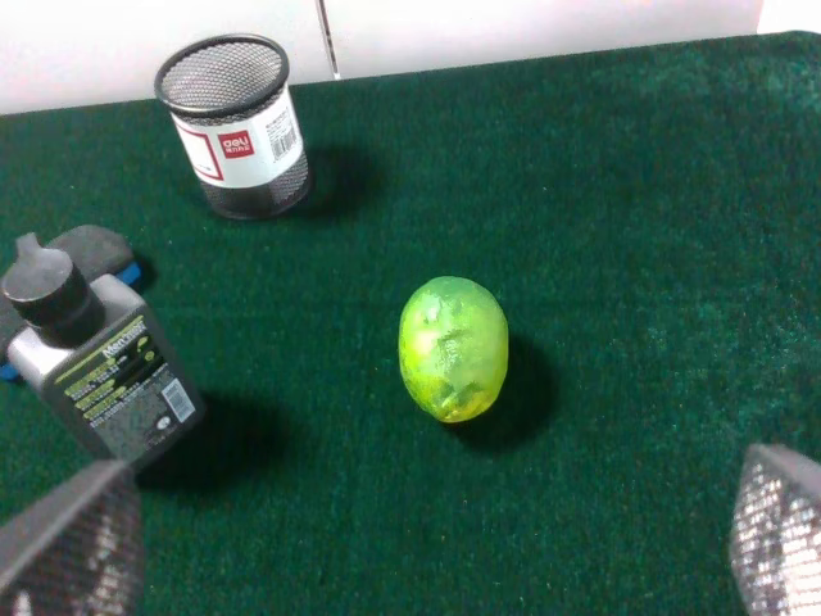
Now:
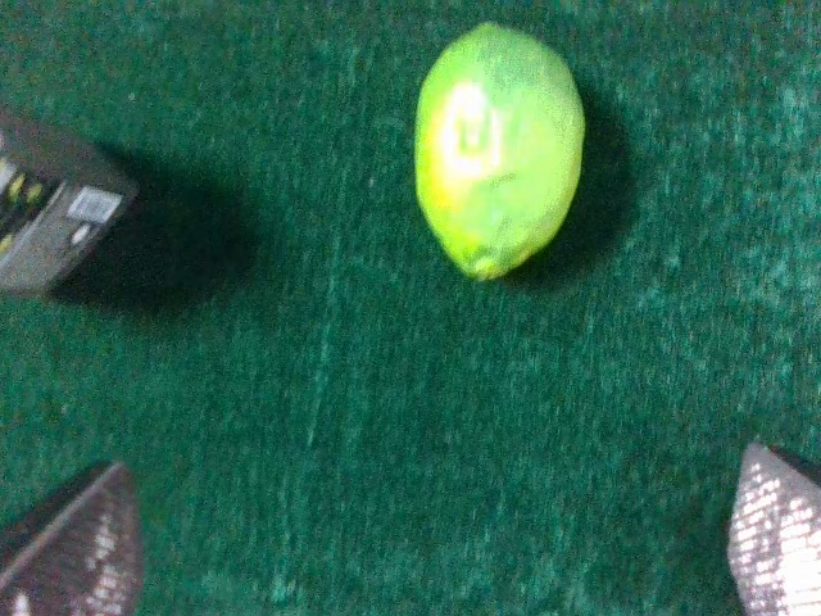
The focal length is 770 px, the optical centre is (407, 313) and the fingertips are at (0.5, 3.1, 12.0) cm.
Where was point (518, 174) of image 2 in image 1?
[461, 332]
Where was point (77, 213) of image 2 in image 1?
[167, 397]
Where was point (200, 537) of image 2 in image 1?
out of view
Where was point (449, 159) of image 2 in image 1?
[417, 332]
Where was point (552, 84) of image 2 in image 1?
[480, 292]
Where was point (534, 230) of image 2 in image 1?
[479, 372]
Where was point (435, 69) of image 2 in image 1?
[409, 301]
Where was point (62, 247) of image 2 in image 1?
[150, 427]
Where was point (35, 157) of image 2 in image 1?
[157, 330]
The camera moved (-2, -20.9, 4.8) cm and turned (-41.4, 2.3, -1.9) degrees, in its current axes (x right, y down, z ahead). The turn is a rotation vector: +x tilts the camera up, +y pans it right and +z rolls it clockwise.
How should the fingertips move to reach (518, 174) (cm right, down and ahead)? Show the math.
Same point in image 1: (461, 332)
Lens distortion: small
Without the rotation = (461, 332) rotated by (41.4, -2.3, 1.9) degrees = (451, -330)
Parallax in y = -330 - 174 = -504 px
Pixels from centre = -330 - 313 = -643 px
Depth = (focal length · move down - pixels from centre · move ahead) / parallax = (770 · (-20.9) - (-643) · 4.8) / (-504) = (-16093 - (-3086.4)) / (-504) = -13006.6 / (-504) = 25.8 cm
Right of the camera = (x - centre x) · depth / focal length = (518 - 407) · 25.8 / 770 = 3.7 cm
Down from the camera = (y - centre y) · depth / focal length = (174 - 313) · 25.8 / 770 = -4.7 cm
From the fingertips = (right, down, depth) - fingertips = (3.7, -4.7, 25.8) - (0.5, 3.1, 12.0) = (3.2, -7.8, 13.8) cm
Between the fingers? no
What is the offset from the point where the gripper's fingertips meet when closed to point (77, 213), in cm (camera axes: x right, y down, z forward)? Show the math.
Same point in image 1: (167, 397)
Lens distortion: small
Without the rotation = (167, 397) rotated by (41.4, -2.3, 1.9) degrees = (81, -246)
Parallax in y = -246 - 213 = -459 px
Pixels from centre = -246 - 313 = -559 px
Depth = (focal length · move down - pixels from centre · move ahead) / parallax = (770 · (-20.9) - (-559) · 4.8) / (-459) = (-16093 - (-2683.2)) / (-459) = -13409.8 / (-459) = 29.2 cm
Right of the camera = (x - centre x) · depth / focal length = (77 - 407) · 29.2 / 770 = -12.5 cm
Down from the camera = (y - centre y) · depth / focal length = (213 - 313) · 29.2 / 770 = -3.8 cm
From the fingertips = (right, down, depth) - fingertips = (-12.5, -3.8, 29.2) - (0.5, 3.1, 12.0) = (-13.0, -6.9, 17.2) cm
Between the fingers? no
